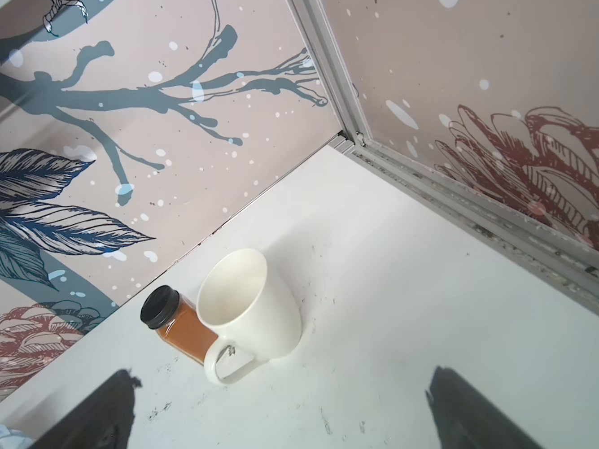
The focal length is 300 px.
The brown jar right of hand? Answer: nope
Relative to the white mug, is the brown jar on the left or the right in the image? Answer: left
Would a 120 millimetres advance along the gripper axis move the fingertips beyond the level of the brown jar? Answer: nope
